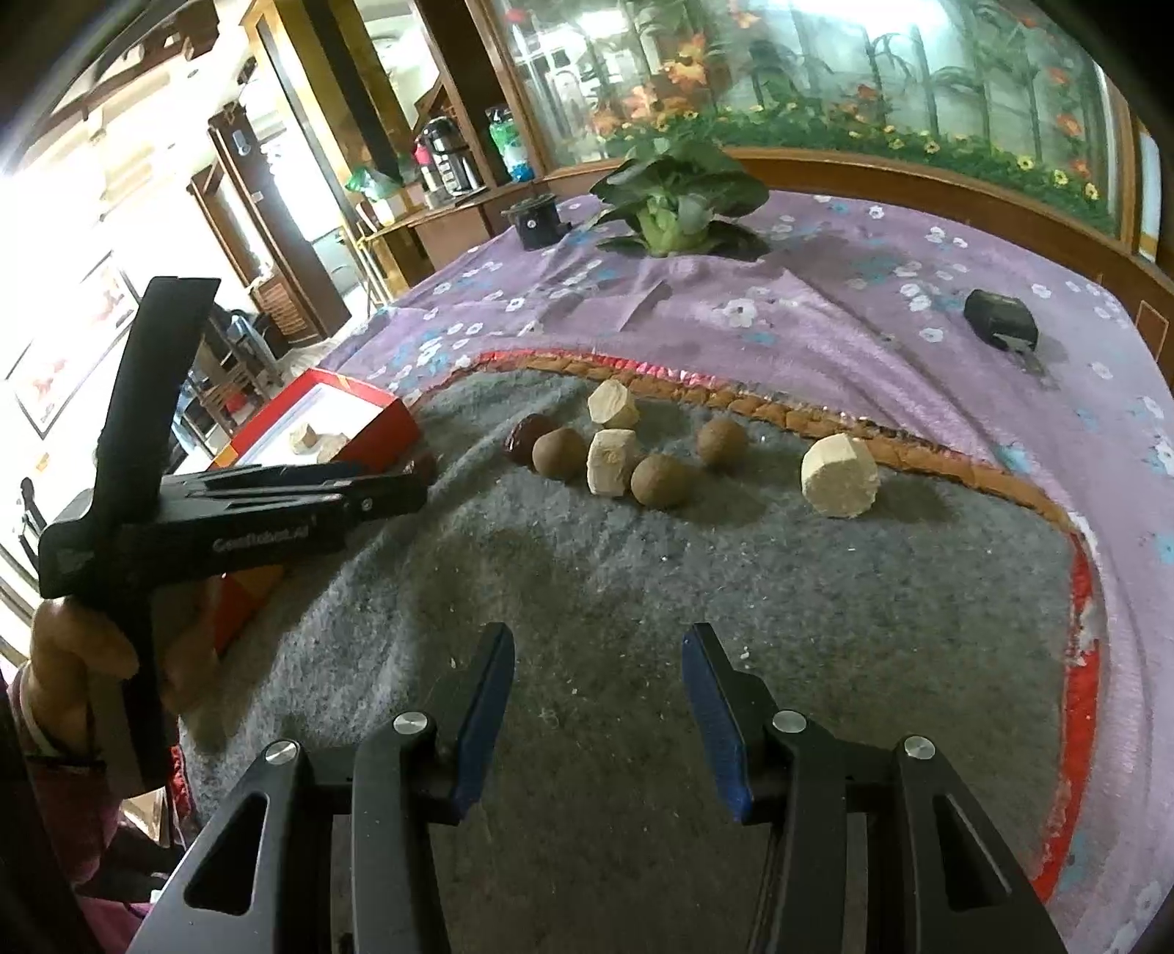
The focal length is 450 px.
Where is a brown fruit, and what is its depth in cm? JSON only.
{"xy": [560, 452], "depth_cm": 19.5}
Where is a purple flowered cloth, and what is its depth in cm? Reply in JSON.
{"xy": [850, 319], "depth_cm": 21.2}
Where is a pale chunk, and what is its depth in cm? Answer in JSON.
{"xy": [841, 478], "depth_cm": 14.5}
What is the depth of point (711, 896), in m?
0.094
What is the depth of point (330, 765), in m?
0.064
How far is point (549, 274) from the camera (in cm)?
40.8
